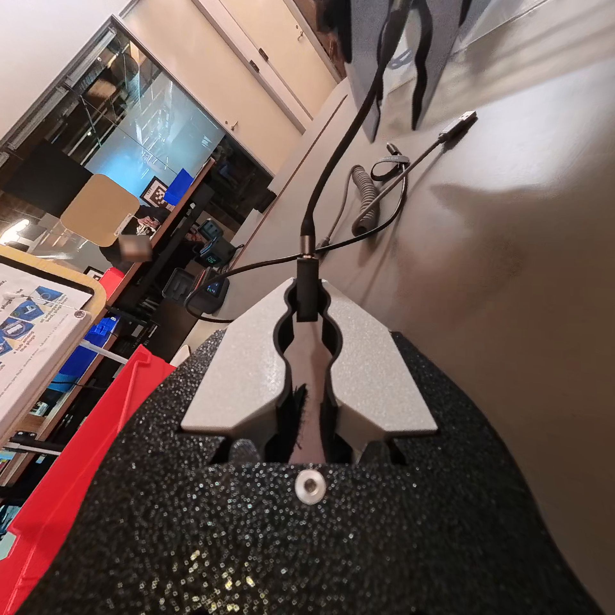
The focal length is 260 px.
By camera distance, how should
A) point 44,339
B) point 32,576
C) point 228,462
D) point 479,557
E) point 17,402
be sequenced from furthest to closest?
point 44,339
point 17,402
point 32,576
point 228,462
point 479,557

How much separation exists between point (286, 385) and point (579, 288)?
0.459ft

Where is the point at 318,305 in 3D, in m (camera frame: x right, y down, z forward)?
(0.005, -0.001, 0.128)

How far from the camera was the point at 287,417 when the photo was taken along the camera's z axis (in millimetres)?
203

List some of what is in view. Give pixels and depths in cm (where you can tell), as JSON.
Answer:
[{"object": "black hub", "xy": [306, 292], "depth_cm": 12.3}, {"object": "black cable", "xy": [336, 159]}]

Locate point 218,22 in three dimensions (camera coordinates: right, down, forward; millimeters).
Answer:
(-1155, -3712, 3366)

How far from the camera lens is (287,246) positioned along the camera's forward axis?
395 millimetres

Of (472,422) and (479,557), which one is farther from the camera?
(472,422)

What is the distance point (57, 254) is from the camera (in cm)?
298.6

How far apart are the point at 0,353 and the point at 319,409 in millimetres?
429

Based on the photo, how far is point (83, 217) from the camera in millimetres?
1357

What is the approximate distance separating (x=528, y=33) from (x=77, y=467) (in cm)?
59.5

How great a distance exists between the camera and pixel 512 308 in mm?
132

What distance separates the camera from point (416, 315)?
0.170m

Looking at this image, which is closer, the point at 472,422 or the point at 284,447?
the point at 472,422

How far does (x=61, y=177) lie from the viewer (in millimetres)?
1235

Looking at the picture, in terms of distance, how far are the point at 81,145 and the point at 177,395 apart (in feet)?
14.147

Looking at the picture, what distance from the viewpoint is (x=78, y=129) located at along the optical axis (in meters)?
2.943
